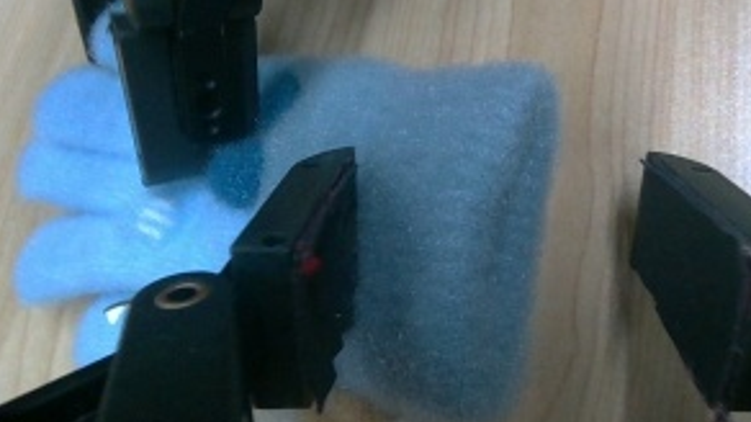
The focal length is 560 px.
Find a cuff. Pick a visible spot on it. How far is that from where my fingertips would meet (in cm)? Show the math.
Where the fingertips would meet: pixel (495, 212), depth ≈ 11.4 cm
Cuff: pixel (456, 214), depth ≈ 8.7 cm
Forward = object depth - fingertip depth = 8.7 - 11.4 = -2.7 cm
Right of the fingertips ≈ -0.8 cm
Down from the fingertips ≈ -0.1 cm
Total distance = sqrt(forward^2 + right^2 + down^2) = sqrt((-2.7)^2 + (-0.8)^2 + (-0.1)^2) = 2.8 cm
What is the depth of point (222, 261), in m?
0.103
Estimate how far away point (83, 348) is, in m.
0.111
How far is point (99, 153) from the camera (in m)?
0.121
